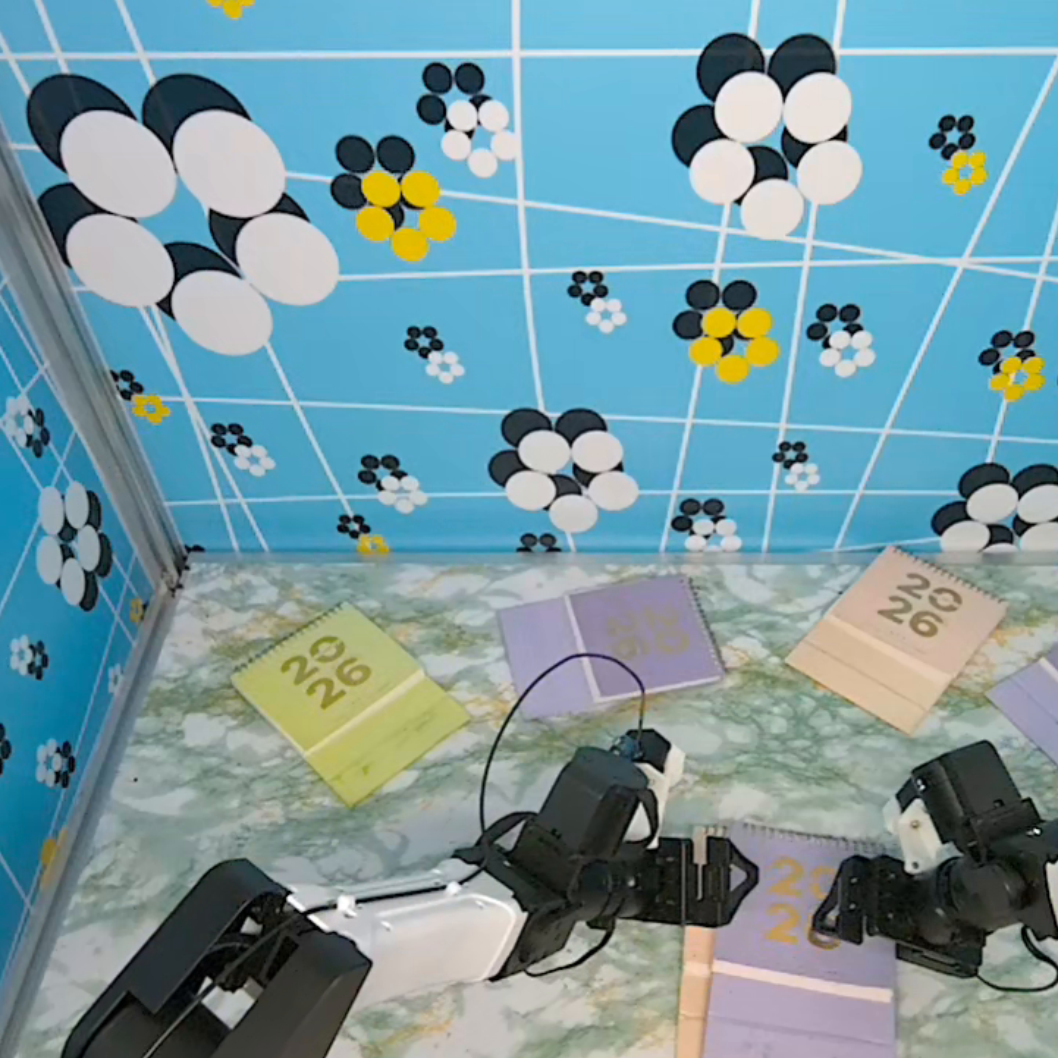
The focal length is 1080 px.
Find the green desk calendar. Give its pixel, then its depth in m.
(354, 705), 1.094 m
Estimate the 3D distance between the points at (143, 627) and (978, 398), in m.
0.947
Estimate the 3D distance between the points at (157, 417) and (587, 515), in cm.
46.6
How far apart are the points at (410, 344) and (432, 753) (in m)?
0.403
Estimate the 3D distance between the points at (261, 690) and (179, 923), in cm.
63.3
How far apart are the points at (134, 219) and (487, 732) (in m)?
0.566
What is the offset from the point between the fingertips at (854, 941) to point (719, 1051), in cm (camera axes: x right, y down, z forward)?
-12.0, 7.5, -5.0
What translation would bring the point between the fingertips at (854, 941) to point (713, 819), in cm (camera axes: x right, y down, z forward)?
-11.1, -8.9, 9.7
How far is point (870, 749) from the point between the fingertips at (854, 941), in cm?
22.1
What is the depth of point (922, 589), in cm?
118.6
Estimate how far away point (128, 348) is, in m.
1.052
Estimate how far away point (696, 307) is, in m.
1.032
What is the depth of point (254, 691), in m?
1.108
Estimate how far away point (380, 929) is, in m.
0.546
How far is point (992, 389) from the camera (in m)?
1.095
